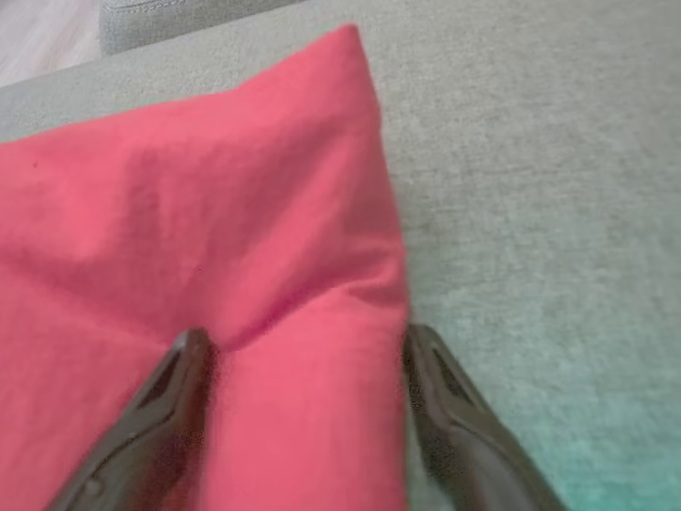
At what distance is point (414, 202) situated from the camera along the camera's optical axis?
0.123 m

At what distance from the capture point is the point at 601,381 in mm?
88

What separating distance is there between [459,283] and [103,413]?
0.249 feet

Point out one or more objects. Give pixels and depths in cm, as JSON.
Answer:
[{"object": "red cloth", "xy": [12, 304], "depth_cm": 9.2}]

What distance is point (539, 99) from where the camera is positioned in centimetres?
14.1

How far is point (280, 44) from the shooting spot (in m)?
0.203

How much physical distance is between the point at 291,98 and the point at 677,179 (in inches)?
3.41

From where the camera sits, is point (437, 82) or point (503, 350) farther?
point (437, 82)

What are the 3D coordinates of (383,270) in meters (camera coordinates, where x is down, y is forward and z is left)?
(0.003, 0.103, -0.009)

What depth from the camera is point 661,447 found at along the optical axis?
80 mm

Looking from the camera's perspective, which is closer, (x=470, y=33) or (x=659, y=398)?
(x=659, y=398)

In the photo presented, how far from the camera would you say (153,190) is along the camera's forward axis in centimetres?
10.0

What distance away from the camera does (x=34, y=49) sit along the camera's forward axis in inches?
48.37

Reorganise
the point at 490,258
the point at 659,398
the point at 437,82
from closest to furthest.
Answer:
the point at 659,398, the point at 490,258, the point at 437,82

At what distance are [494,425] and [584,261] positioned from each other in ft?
0.148

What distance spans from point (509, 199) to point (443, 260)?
0.023 metres

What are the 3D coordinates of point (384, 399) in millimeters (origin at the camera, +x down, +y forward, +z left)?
(25, 84, -8)

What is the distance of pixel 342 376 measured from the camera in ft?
0.276
